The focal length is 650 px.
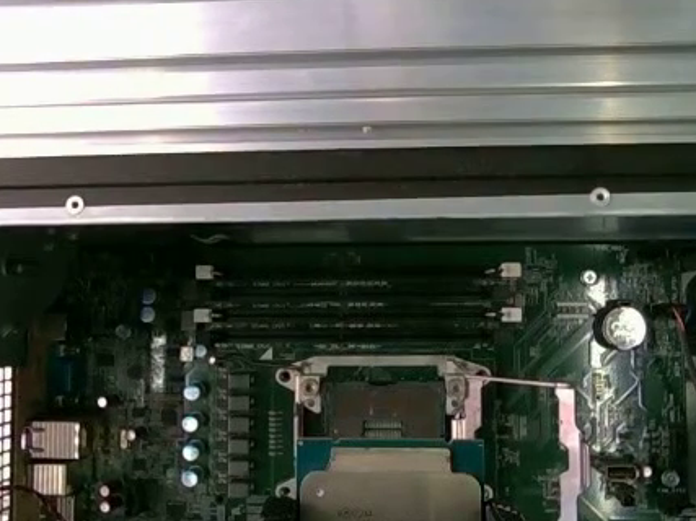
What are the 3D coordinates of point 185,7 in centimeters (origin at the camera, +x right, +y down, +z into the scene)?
(-9.0, -14.0, 35.9)

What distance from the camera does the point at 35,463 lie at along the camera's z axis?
0.290m

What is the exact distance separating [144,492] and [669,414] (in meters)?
0.254

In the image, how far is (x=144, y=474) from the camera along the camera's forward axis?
31.4 centimetres

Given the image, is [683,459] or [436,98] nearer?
[683,459]

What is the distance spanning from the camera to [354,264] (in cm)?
31.5

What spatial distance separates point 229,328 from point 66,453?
0.092 m

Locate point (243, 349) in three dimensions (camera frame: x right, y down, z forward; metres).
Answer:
(-0.051, 0.043, 0.315)

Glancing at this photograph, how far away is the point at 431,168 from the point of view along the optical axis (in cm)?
16.6

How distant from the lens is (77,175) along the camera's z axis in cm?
17.3

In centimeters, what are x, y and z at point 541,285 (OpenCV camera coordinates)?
(9.3, 1.2, 31.0)

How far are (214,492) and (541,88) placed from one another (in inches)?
10.44

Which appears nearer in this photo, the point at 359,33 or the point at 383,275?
the point at 383,275

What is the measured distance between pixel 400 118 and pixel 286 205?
19.2 cm

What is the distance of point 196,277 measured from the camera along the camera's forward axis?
301 millimetres

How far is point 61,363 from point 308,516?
21.0 cm

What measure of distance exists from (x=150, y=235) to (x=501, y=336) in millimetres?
169

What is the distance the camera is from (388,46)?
1.144 ft

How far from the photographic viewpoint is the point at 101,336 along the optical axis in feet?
1.053

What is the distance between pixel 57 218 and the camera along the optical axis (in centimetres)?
17.4

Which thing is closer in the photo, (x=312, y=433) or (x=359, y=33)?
(x=312, y=433)

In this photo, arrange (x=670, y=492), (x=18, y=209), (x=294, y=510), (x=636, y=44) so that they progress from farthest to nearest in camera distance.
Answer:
(x=636, y=44)
(x=670, y=492)
(x=18, y=209)
(x=294, y=510)

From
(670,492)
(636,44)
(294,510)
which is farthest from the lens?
(636,44)
